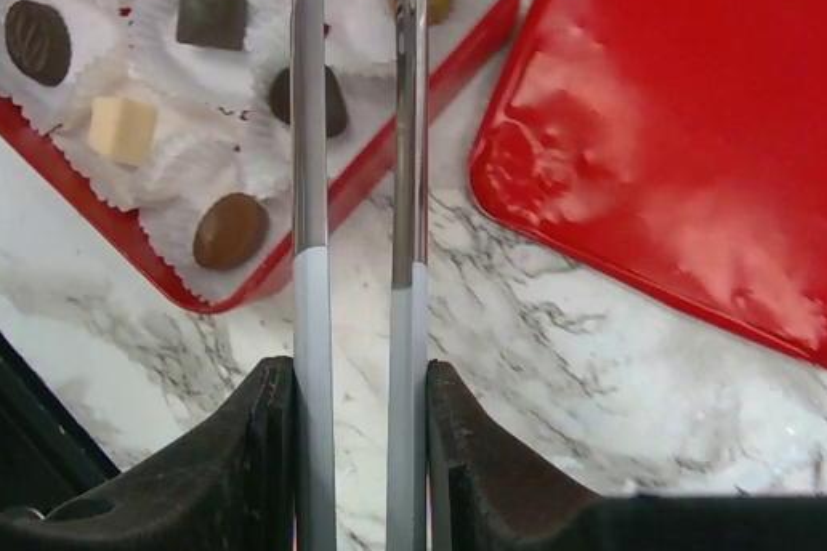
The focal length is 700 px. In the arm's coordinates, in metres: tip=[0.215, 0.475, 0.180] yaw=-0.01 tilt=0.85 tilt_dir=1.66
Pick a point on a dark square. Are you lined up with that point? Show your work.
Dark square: pixel (212, 2)
Where the gripper would land if lowered vertically: (421, 319)
Error right in the picture ~ -0.083 m
Error up in the picture ~ 0.133 m
Picture right, in the arm's axes = (cos(yaw), sin(yaw)) = (cos(-0.01), sin(-0.01)) = (1.000, -0.010)
Picture up, in the arm's axes = (-sin(yaw), cos(yaw)) = (0.010, 1.000)
Move = error right * picture right + error up * picture up = -0.083 * (1.000, -0.010) + 0.133 * (0.010, 1.000) = (-0.082, 0.134) m
New position = tip + move = (0.215, 0.475) + (-0.082, 0.134) = (0.133, 0.609) m
Length of the move = sqrt((-0.082)**2 + 0.134**2) = 0.157 m
Lined up (within 0.02 m)? 0.157 >= 0.02, so no
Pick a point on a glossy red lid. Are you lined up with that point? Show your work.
Glossy red lid: pixel (778, 64)
Where the gripper would land if lowered vertically: (421, 319)
Error right in the picture ~ 0.145 m
Error up in the picture ~ 0.101 m
Picture right, in the arm's axes = (cos(yaw), sin(yaw)) = (cos(-0.01), sin(-0.01)) = (1.000, -0.010)
Picture up, in the arm's axes = (-sin(yaw), cos(yaw)) = (0.010, 1.000)
Move = error right * picture right + error up * picture up = 0.145 * (1.000, -0.010) + 0.101 * (0.010, 1.000) = (0.146, 0.100) m
New position = tip + move = (0.215, 0.475) + (0.146, 0.100) = (0.361, 0.575) m
Length of the move = sqrt(0.146**2 + 0.100**2) = 0.177 m
Lined up (within 0.02 m)? 0.177 >= 0.02, so no
